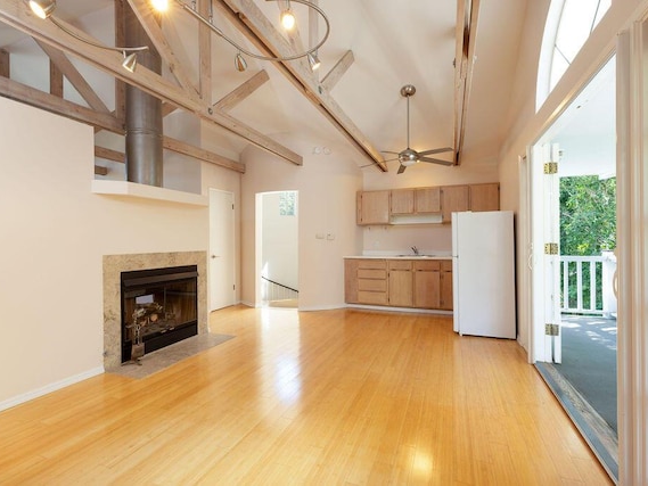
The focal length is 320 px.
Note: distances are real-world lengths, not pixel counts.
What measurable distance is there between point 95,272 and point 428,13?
4.48 m

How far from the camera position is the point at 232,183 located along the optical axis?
20.5 ft

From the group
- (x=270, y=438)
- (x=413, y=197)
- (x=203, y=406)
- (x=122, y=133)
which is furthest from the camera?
(x=413, y=197)

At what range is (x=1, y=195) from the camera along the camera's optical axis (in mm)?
2335

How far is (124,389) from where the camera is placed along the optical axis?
2678mm

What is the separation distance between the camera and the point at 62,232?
8.92ft

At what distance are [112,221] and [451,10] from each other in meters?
4.24

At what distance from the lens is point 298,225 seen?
5954 mm

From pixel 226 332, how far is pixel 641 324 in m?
4.16

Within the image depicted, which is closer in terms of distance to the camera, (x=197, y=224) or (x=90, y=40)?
(x=90, y=40)

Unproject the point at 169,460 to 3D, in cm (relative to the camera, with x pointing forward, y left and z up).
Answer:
(179, 88, -124)

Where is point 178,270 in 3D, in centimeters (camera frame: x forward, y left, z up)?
(392, 182, -34)

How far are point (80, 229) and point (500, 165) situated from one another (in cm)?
576

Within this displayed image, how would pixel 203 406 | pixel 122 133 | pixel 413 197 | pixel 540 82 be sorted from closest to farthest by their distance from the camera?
pixel 203 406 → pixel 540 82 → pixel 122 133 → pixel 413 197

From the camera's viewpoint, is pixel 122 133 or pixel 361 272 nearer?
pixel 122 133

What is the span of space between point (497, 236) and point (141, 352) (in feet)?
14.4

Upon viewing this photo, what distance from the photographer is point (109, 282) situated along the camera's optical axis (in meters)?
3.14

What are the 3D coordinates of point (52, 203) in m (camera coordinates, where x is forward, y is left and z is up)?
(2.65, 2.30, 0.34)

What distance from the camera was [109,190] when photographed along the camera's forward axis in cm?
298

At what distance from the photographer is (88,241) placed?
293cm

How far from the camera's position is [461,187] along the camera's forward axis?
560 cm

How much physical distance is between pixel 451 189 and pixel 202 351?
4.70m

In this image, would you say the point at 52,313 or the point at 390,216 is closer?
the point at 52,313
